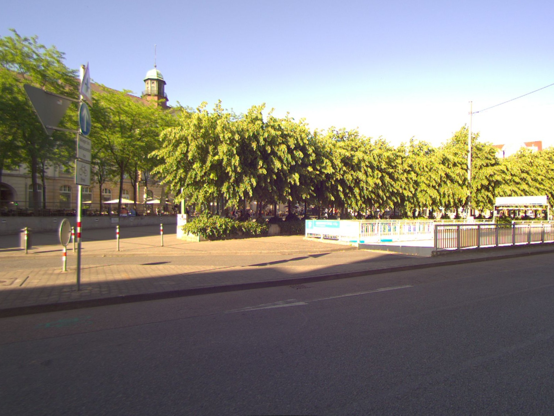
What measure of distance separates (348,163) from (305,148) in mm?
4256

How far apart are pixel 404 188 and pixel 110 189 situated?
193ft

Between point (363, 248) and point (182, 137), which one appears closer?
point (363, 248)

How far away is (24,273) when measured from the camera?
7847 mm

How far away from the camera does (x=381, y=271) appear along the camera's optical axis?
8858 mm

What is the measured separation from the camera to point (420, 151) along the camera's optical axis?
29027mm

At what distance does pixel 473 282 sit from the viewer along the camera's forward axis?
7328mm

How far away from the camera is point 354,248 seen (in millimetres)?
14419

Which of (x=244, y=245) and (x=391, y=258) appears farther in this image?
(x=244, y=245)

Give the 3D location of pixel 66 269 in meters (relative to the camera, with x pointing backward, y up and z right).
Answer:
(-8.36, -1.42, -5.07)

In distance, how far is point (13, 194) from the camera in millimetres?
55727

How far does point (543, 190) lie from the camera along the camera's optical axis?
30.9 m

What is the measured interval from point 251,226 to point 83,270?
12.0 meters

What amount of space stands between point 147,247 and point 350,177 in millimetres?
15581

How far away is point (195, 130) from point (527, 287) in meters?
15.2

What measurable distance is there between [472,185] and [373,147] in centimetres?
984

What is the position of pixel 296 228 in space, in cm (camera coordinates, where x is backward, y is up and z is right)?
(-2233, -133, 130)

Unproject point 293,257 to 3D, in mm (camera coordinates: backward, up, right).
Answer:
(-11225, -1567, 528)

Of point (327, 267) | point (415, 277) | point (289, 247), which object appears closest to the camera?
point (415, 277)

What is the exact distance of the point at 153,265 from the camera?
29.4 feet

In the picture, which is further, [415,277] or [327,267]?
[327,267]

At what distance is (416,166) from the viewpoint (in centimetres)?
2820

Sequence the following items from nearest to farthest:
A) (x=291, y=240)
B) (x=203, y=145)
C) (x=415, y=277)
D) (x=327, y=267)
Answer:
(x=415, y=277), (x=327, y=267), (x=291, y=240), (x=203, y=145)
